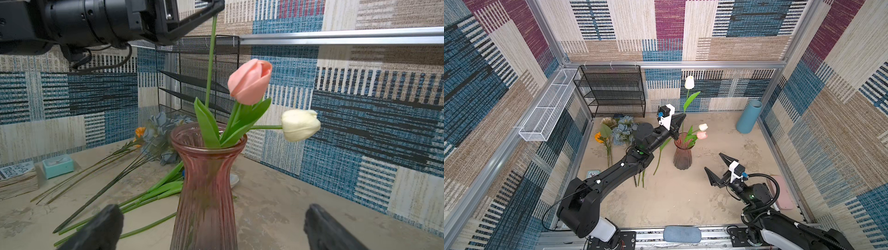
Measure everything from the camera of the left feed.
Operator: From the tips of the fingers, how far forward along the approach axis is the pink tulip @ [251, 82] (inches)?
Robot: 4 inches
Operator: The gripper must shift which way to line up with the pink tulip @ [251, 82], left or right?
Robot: right
